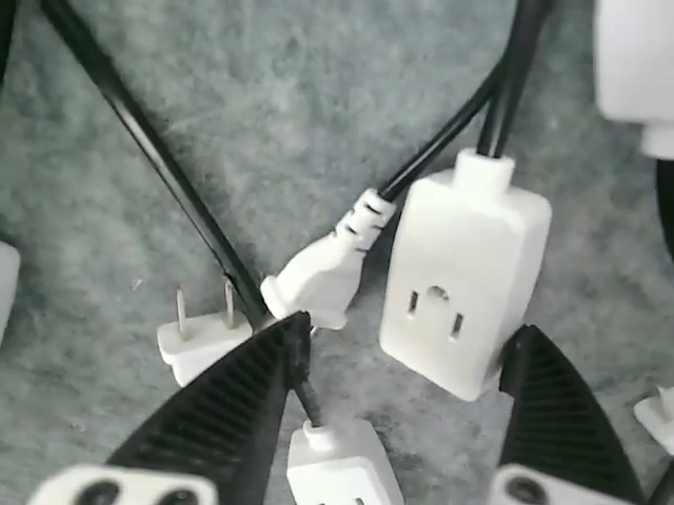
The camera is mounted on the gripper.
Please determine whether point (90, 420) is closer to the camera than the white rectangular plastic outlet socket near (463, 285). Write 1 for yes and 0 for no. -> 0
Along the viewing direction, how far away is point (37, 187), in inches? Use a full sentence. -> Looking through the camera, point (37, 187) is about 4.7 inches away.
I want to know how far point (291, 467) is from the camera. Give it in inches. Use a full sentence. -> The depth of point (291, 467) is 5.7 inches.
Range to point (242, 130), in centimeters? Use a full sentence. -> In camera coordinates, point (242, 130) has a depth of 11.2 centimeters.
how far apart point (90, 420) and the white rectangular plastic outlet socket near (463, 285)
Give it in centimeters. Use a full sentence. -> Measured point to point, point (90, 420) and the white rectangular plastic outlet socket near (463, 285) are 13.1 centimeters apart.
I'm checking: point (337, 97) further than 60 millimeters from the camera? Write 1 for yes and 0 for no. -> 1
